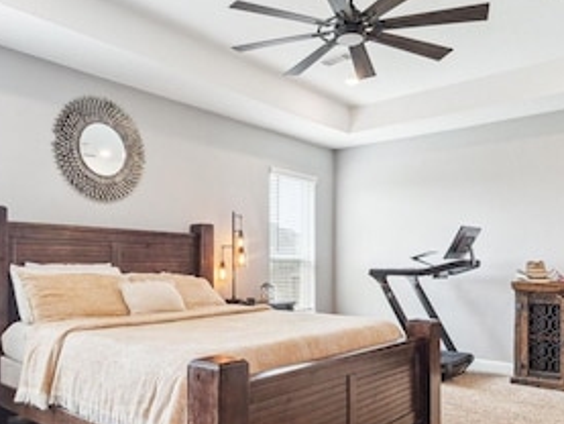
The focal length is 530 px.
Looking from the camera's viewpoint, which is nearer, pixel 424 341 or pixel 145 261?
pixel 424 341

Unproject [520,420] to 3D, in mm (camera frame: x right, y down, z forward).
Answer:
(1697, 1519, 3852)

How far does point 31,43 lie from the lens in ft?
12.4

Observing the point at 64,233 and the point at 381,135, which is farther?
the point at 381,135

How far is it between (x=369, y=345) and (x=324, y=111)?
3.48 m

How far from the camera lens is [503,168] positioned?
582 cm

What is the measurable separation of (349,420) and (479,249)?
370cm

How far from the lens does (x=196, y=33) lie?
14.5 ft

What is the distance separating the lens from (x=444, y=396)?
14.9 feet

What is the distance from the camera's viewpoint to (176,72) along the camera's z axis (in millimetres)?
4334

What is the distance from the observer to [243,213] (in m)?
5.72

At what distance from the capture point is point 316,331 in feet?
9.33

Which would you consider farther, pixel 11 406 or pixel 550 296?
pixel 550 296

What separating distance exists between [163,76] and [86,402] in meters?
2.79

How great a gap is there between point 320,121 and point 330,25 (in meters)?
2.88

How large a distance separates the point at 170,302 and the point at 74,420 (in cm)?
135

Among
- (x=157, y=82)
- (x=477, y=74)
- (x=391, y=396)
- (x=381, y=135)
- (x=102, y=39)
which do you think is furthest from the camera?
(x=381, y=135)

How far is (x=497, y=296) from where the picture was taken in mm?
5724

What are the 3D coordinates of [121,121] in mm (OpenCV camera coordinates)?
(-1398, -756, 4565)

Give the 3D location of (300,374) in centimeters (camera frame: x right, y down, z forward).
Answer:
(7, 75, 239)

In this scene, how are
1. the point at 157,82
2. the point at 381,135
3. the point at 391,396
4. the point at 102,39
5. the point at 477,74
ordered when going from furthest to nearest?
the point at 381,135, the point at 477,74, the point at 157,82, the point at 102,39, the point at 391,396

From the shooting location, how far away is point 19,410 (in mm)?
3072

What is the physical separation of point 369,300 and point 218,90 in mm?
3320
